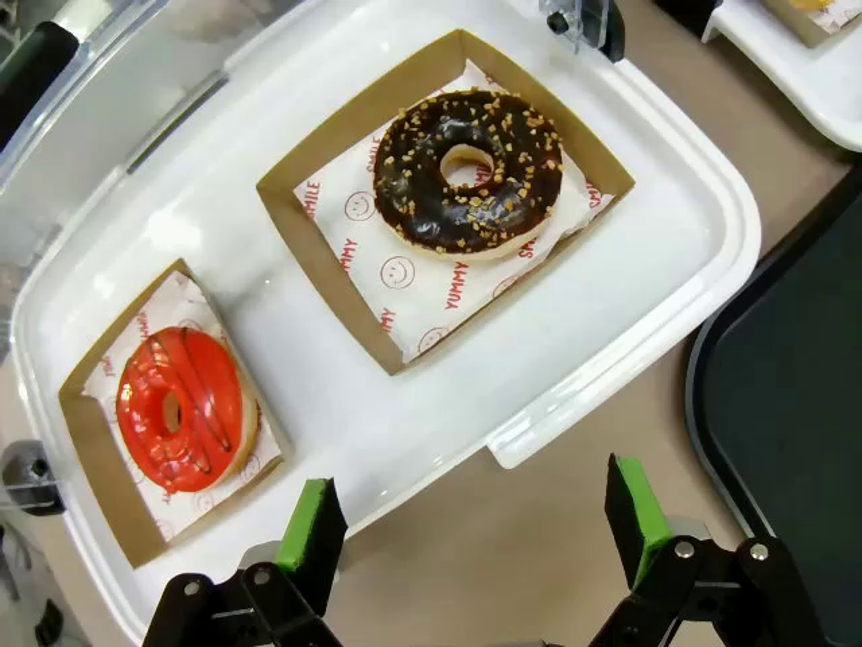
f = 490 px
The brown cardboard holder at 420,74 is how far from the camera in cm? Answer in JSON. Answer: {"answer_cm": 24.3}
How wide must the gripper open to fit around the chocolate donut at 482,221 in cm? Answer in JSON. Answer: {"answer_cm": 8.9}
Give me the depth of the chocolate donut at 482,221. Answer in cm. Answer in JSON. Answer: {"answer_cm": 21.2}
